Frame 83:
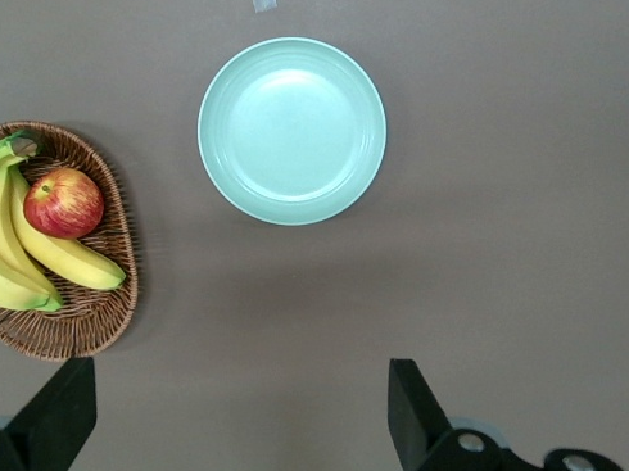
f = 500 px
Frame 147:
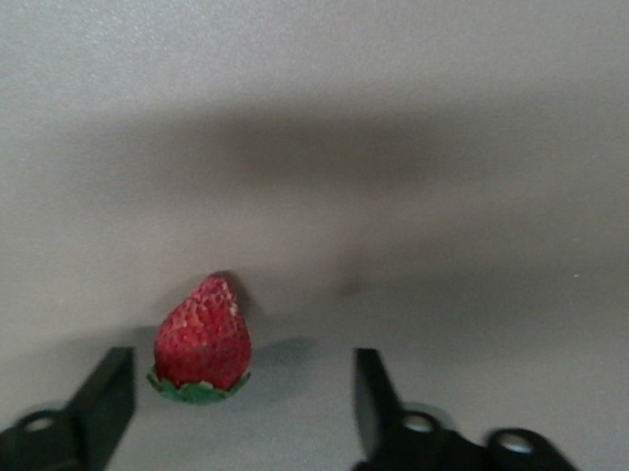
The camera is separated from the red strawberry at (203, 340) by 5.6 inches.
